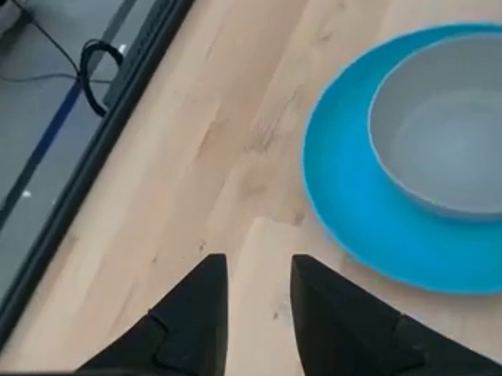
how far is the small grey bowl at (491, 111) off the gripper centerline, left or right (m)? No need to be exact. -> right by 0.22
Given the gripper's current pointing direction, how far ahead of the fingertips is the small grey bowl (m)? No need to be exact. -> 0.31
